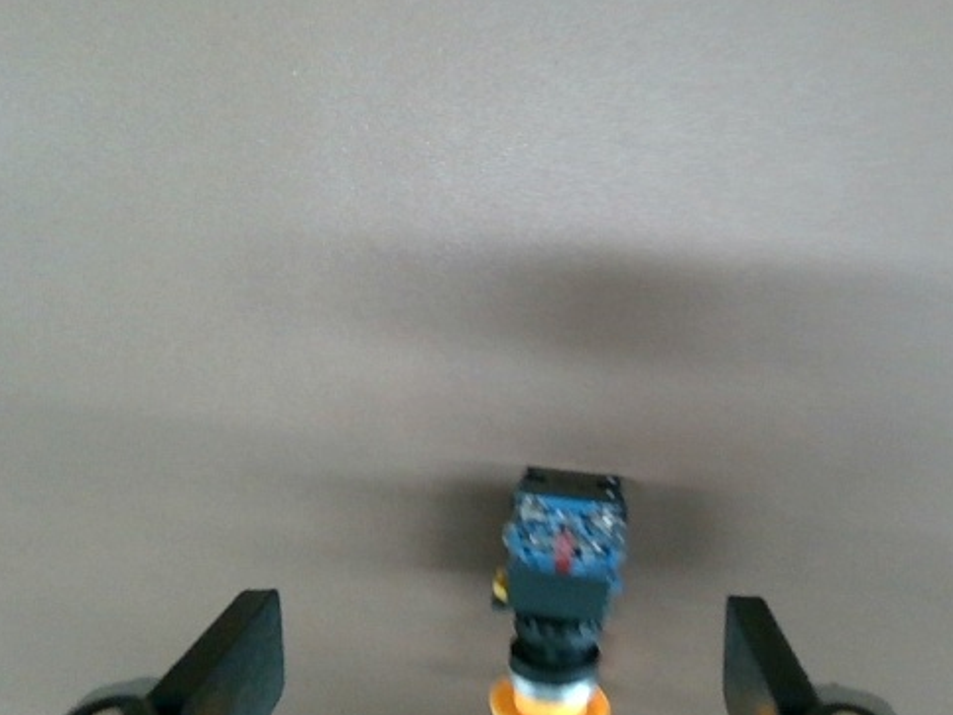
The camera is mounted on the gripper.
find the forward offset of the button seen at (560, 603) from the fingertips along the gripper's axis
In the pointing direction, the distance still to close between the jaws and the button seen at (560, 603) is 2.2 inches.
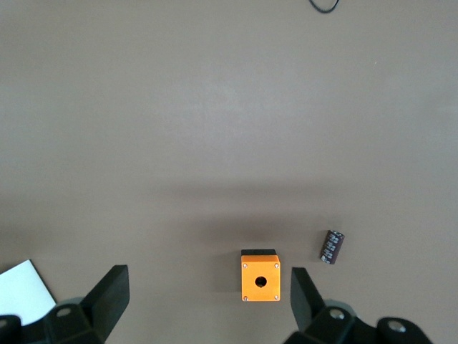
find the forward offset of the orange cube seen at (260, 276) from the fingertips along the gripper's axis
In the pointing direction, the distance still to close between the jaws and the orange cube seen at (260, 276) is 13.7 inches.
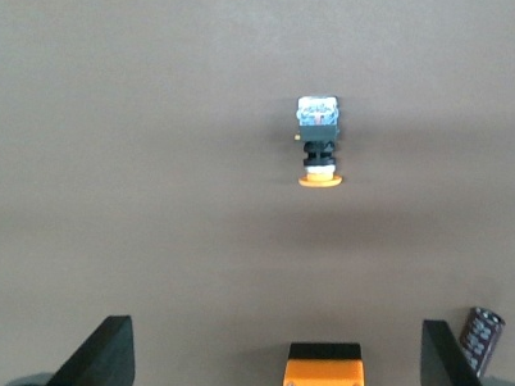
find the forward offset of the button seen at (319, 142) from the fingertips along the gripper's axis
In the pointing direction, the distance still to close between the jaws and the button seen at (319, 142) is 11.0 inches.
